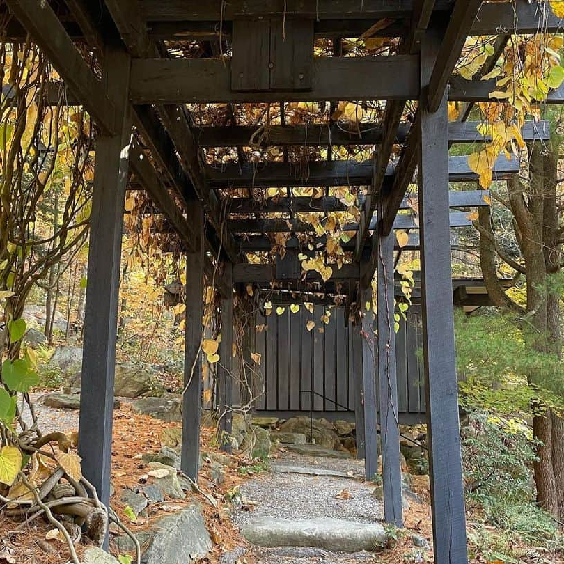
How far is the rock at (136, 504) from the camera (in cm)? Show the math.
Opposite edges: (122, 490), (145, 509)
Real span ≈ 14.3 cm
Span in the image = √((145 - 122)² + (509 - 490)²) = 30 px
Focal length ≈ 560 px
Depth = focal length × real span / span in the image = 560 × 14.3 / 30 = 266.9 cm
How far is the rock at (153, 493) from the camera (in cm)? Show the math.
Opposite edges: (142, 492), (163, 492)
Real span ≈ 11.0 cm
Span in the image = 163 - 142 = 21 px
Depth = focal length × real span / span in the image = 560 × 11.0 / 21 = 293.3 cm
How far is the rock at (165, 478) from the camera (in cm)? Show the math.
Opposite edges: (150, 462), (183, 498)
Real span ≈ 28.0 cm
Span in the image = √((183 - 150)² + (498 - 462)²) = 49 px
Depth = focal length × real span / span in the image = 560 × 28.0 / 49 = 320.0 cm
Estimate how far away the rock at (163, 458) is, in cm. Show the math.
Opposite edges: (142, 457), (180, 464)
Real span ≈ 26.7 cm
Span in the image = √((180 - 142)² + (464 - 457)²) = 39 px
Depth = focal length × real span / span in the image = 560 × 26.7 / 39 = 383.4 cm
